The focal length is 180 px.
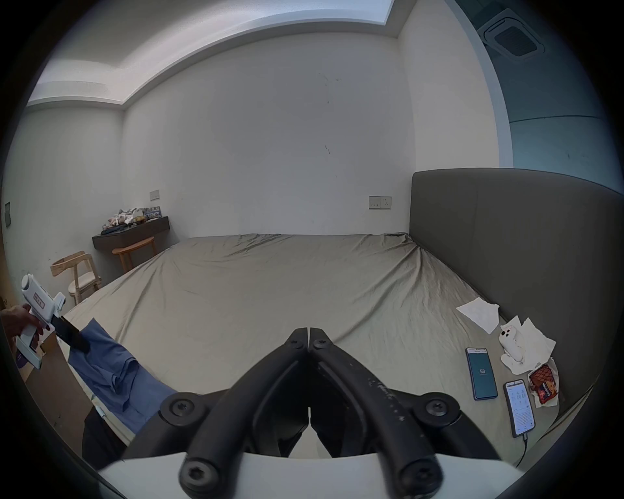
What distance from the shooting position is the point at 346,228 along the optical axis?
1402 mm

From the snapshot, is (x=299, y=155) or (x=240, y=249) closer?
(x=240, y=249)

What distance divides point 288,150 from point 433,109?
3.475ft

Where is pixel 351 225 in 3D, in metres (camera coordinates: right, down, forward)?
(0.302, -0.190, 1.389)

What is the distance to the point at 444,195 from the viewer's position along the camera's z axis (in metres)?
0.78

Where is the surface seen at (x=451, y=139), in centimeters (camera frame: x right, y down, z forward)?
(75.1, -59.7, 68.6)

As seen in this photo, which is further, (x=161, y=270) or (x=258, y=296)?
(x=161, y=270)

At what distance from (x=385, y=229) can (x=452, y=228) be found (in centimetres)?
65.3

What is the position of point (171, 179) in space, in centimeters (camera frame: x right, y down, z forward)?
(-137.0, -68.3, 136.8)

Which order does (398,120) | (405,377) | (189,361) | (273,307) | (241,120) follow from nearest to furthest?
(405,377), (189,361), (273,307), (398,120), (241,120)

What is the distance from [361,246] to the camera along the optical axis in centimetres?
113.9

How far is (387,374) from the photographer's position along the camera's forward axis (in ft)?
1.09

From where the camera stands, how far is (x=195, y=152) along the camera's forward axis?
1272 millimetres

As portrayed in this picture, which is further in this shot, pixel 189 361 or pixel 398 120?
pixel 398 120

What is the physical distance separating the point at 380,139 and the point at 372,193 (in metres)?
0.42

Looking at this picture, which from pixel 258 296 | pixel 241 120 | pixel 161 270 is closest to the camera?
pixel 258 296

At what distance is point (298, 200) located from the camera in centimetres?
136.2

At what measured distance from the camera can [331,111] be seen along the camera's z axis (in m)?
1.11

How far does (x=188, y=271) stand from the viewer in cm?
85.4

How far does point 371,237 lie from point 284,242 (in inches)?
24.53

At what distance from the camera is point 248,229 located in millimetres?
1477

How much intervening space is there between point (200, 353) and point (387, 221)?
1.40 meters

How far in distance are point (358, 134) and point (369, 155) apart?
175mm
